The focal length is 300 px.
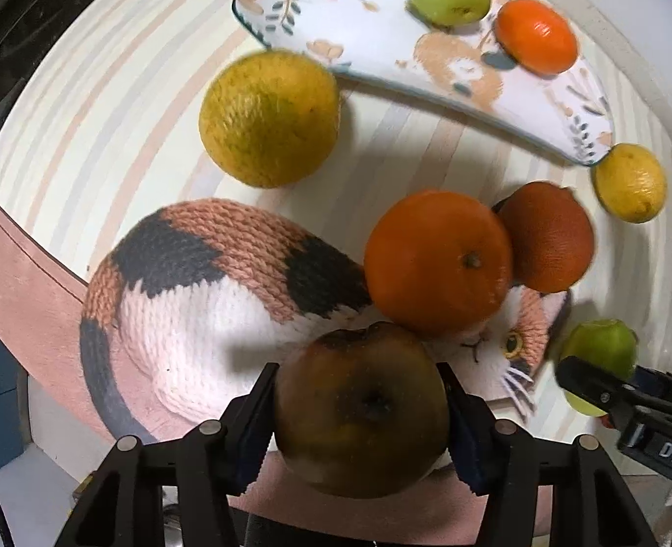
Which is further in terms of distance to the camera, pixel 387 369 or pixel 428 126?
pixel 428 126

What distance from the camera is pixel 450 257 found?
0.098m

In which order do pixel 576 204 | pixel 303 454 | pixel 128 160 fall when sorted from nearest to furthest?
pixel 303 454
pixel 576 204
pixel 128 160

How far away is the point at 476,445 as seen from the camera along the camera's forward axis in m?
0.063

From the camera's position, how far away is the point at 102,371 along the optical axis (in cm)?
12.5

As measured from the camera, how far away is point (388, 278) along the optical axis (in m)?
0.107

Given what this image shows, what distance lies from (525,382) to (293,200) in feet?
0.562

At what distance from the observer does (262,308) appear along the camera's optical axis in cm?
13.7

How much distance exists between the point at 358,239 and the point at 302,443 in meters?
0.096

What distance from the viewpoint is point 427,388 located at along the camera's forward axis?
0.254ft

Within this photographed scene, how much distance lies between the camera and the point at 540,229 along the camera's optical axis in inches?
4.29

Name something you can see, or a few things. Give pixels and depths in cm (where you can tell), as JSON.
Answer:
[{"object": "tangerine", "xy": [536, 36]}, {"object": "floral plate", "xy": [354, 8]}, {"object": "knitted-cat placemat", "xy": [196, 299], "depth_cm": 13.3}]

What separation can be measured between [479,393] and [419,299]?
0.302ft

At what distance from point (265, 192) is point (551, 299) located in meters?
0.179

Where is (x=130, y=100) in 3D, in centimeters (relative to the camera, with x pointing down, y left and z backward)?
(-10.7, 12.9, -13.1)

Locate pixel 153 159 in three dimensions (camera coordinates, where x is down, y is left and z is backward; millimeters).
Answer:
(-62, 99, -133)

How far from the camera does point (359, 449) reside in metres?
0.067
